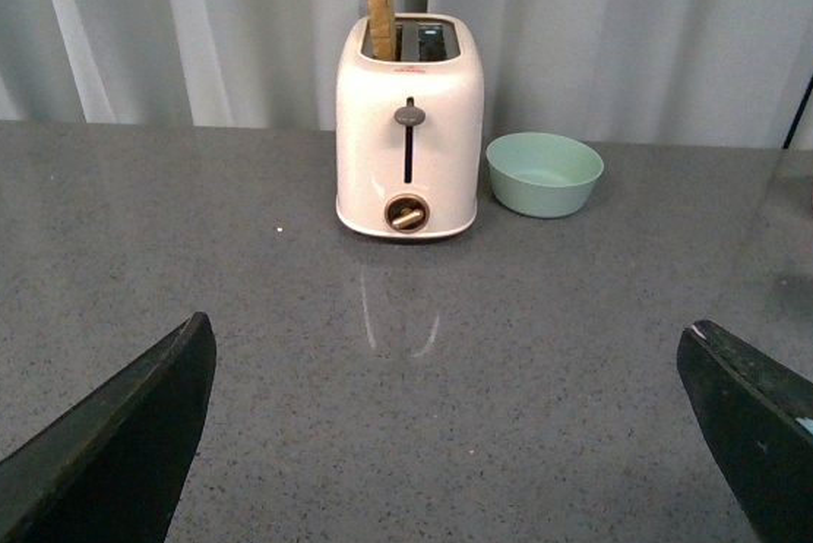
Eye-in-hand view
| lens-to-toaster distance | 44.8 cm |
